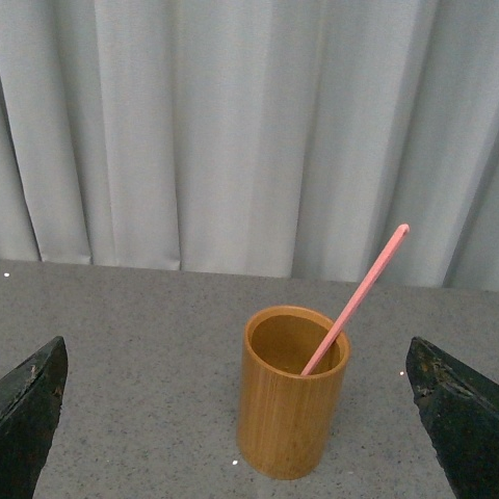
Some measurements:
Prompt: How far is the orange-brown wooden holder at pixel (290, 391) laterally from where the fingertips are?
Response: right by 6.2 centimetres

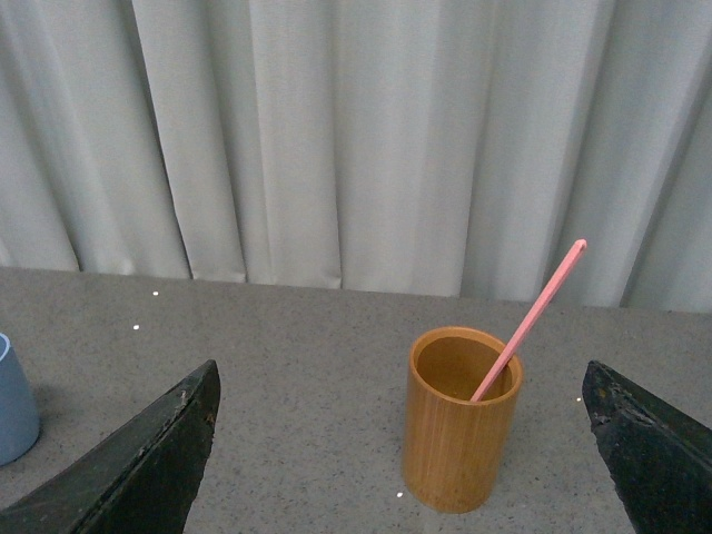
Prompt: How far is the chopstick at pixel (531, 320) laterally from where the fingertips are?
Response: right by 11.5 centimetres

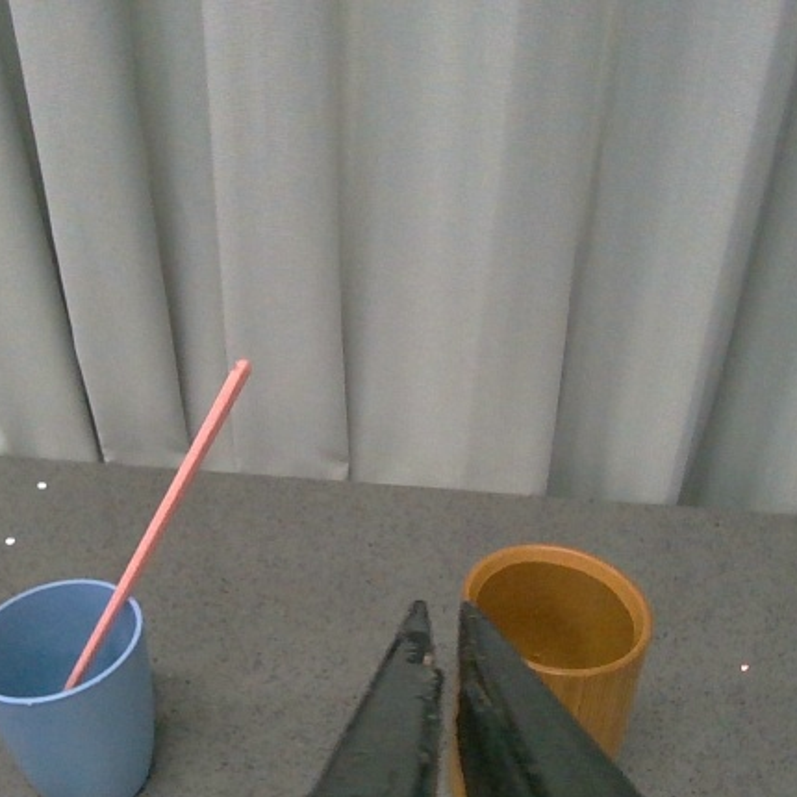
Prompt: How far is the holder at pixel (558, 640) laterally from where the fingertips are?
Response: right by 9.0 centimetres

